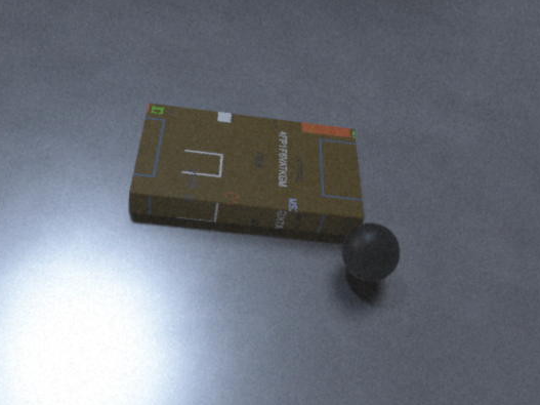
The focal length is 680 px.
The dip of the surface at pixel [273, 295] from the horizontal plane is 0°.
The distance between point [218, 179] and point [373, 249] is 15 cm.
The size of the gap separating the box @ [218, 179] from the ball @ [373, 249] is 1 cm.
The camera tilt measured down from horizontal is 47°.
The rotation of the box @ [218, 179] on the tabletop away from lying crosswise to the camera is 1°.
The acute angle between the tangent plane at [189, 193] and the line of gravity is 89°.
